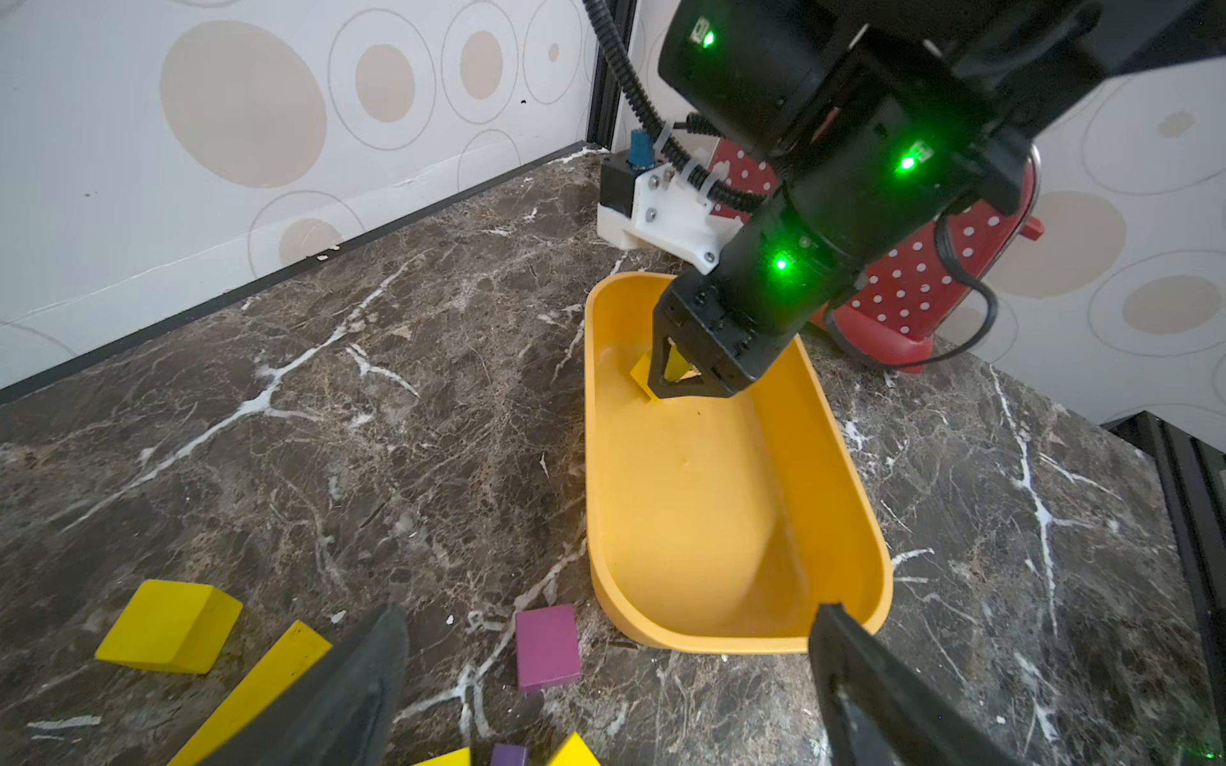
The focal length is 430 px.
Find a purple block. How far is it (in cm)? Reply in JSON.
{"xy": [546, 636], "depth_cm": 21.1}
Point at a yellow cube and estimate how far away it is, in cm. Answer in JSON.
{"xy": [168, 634], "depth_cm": 18.5}
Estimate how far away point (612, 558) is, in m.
0.265
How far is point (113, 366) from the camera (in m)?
0.284
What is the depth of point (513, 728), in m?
0.211
